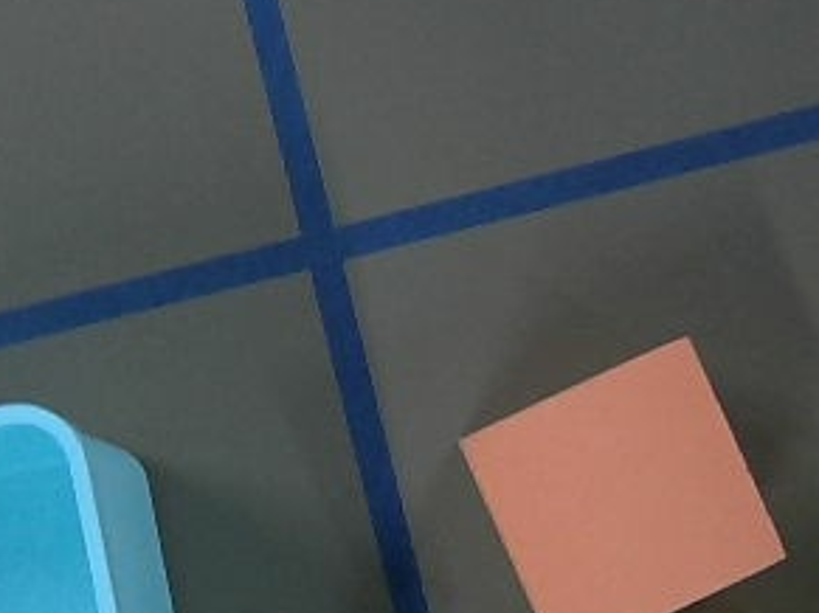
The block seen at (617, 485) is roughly 63 millimetres across.
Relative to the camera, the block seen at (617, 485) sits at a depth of 328 millimetres.
